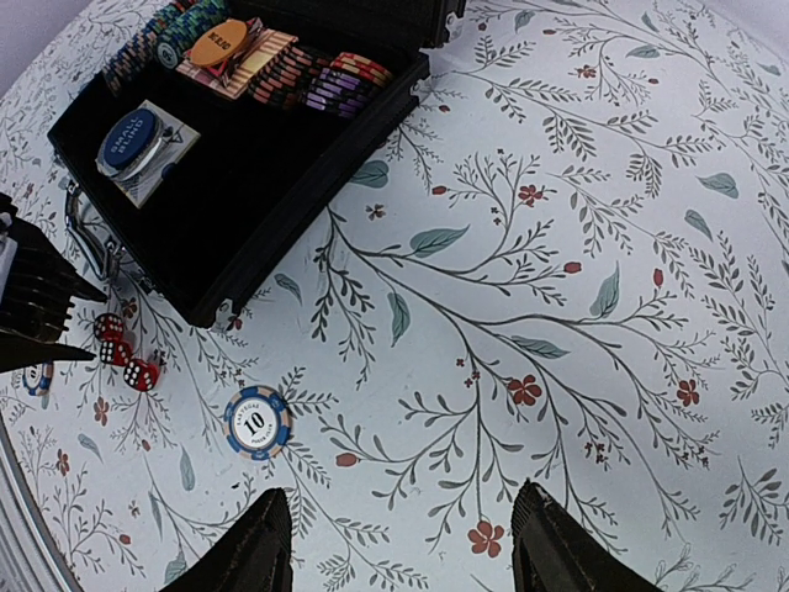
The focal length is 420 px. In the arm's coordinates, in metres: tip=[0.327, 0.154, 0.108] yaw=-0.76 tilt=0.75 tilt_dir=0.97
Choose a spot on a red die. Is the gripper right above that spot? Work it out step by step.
Red die: pixel (141, 375)
Spot straight below the gripper: (433, 465)
Error right in the picture ≈ -0.169 m
Error up in the picture ≈ 0.042 m
Picture right, in the arm's axes = (cos(yaw), sin(yaw)) = (cos(-0.76), sin(-0.76)) = (0.725, -0.689)
Picture up, in the arm's axes = (-sin(yaw), cos(yaw)) = (0.689, 0.725)
Move = error right × picture right + error up × picture up = -0.169 × (0.725, -0.689) + 0.042 × (0.689, 0.725) = (-0.094, 0.147) m
Target = tip + move = (0.327, 0.154) + (-0.094, 0.147) = (0.233, 0.301) m
Length of the move = √((-0.094)² + 0.147²) = 0.174 m
Lined up (within 0.02 m)? 0.174 ≥ 0.02, so no
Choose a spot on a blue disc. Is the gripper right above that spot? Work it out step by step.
Blue disc: pixel (132, 132)
Spot straight below the gripper: (433, 465)
Error right in the picture ≈ -0.196 m
Error up in the picture ≈ 0.206 m
Picture right, in the arm's axes = (cos(yaw), sin(yaw)) = (cos(-0.76), sin(-0.76)) = (0.725, -0.689)
Picture up, in the arm's axes = (-sin(yaw), cos(yaw)) = (0.689, 0.725)
Move = error right × picture right + error up × picture up = -0.196 × (0.725, -0.689) + 0.206 × (0.689, 0.725) = (0.000, 0.284) m
Target = tip + move = (0.327, 0.154) + (0.000, 0.284) = (0.327, 0.438) m
Length of the move = √(0.000² + 0.284²) = 0.284 m
Lined up (within 0.02 m)? 0.284 ≥ 0.02, so no
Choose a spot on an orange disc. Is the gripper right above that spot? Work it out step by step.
Orange disc: pixel (226, 37)
Spot straight below the gripper: (433, 465)
Error right in the picture ≈ -0.132 m
Error up in the picture ≈ 0.279 m
Picture right, in the arm's axes = (cos(yaw), sin(yaw)) = (cos(-0.76), sin(-0.76)) = (0.725, -0.689)
Picture up, in the arm's axes = (-sin(yaw), cos(yaw)) = (0.689, 0.725)
Move = error right × picture right + error up × picture up = -0.132 × (0.725, -0.689) + 0.279 × (0.689, 0.725) = (0.097, 0.293) m
Target = tip + move = (0.327, 0.154) + (0.097, 0.293) = (0.424, 0.447) m
Length of the move = √(0.097² + 0.293²) = 0.309 m
Lined up (within 0.02 m)? 0.309 ≥ 0.02, so no
